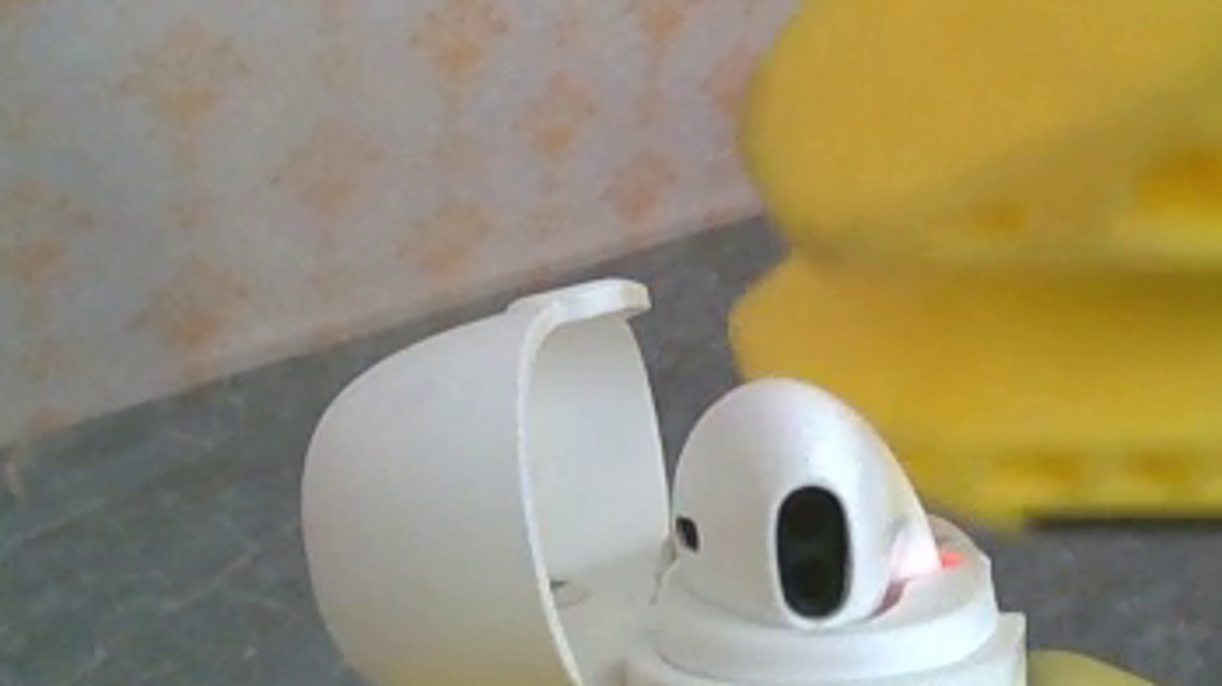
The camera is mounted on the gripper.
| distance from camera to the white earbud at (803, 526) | 6.5 cm |
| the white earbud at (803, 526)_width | 1.2 cm |
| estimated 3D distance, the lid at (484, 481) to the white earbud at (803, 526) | 1.5 cm |
